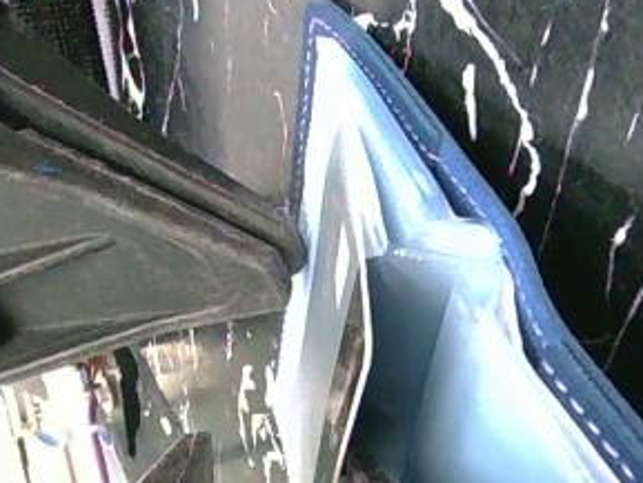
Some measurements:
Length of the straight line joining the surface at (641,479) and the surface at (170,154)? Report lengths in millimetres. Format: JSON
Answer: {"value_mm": 113}
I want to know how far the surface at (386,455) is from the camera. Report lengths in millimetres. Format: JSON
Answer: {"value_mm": 137}
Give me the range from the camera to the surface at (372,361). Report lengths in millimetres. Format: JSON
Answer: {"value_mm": 132}
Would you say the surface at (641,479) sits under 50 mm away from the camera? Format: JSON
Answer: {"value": false}
